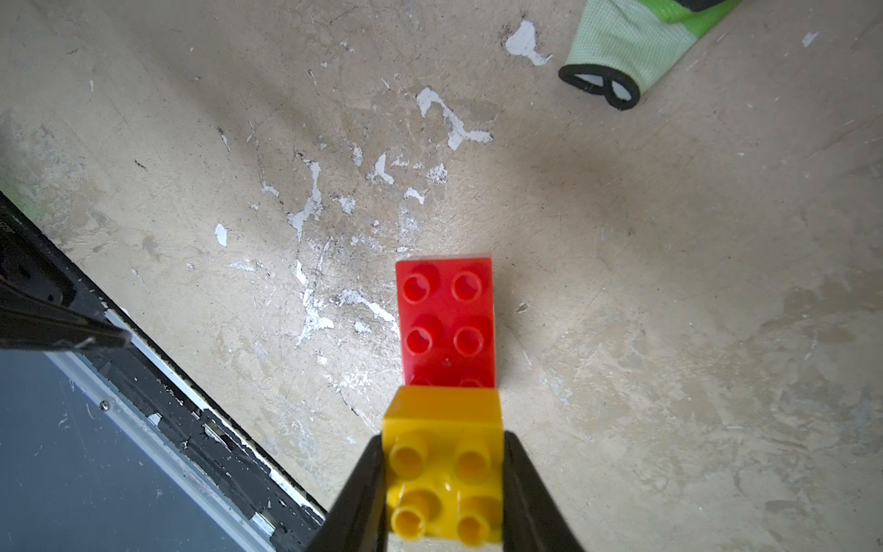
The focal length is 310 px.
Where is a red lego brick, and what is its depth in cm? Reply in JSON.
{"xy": [446, 288], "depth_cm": 9.9}
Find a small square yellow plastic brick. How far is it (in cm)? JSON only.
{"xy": [443, 424], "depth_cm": 8.0}
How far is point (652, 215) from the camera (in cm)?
20.9
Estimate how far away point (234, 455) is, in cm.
29.4
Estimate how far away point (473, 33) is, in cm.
21.2
